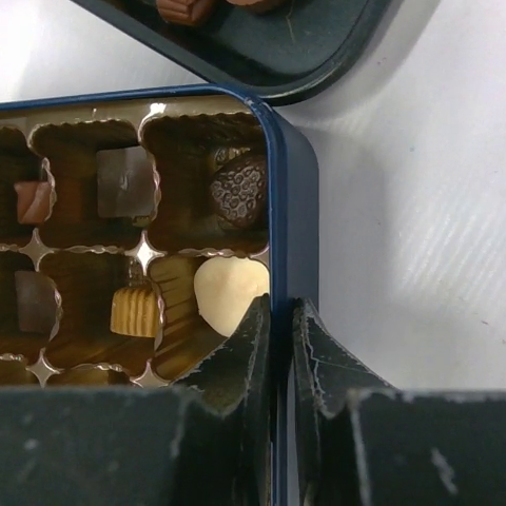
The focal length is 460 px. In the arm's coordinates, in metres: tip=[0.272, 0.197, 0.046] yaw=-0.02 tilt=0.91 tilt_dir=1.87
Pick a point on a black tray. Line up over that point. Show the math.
Black tray: at (278, 53)
Where the gripper would land: (318, 292)
Offset right in the image ≈ -0.015 m
Offset up in the image ≈ 0.097 m
Image right, in the arm's axes = (cos(yaw), sin(yaw)) = (cos(-0.02), sin(-0.02)) = (1.000, -0.020)
Image up, in the arm's axes = (-sin(yaw), cos(yaw)) = (0.020, 1.000)
Move = offset right × image right + offset up × image up = -0.015 × (1.000, -0.020) + 0.097 × (0.020, 1.000) = (-0.013, 0.097) m
Goal = tip + move = (0.272, 0.197) + (-0.013, 0.097) = (0.259, 0.294) m
Distance to move = √((-0.013)² + 0.097²) = 0.098 m
Lined up already (within 0.02 m)? 0.098 ≥ 0.02, so no
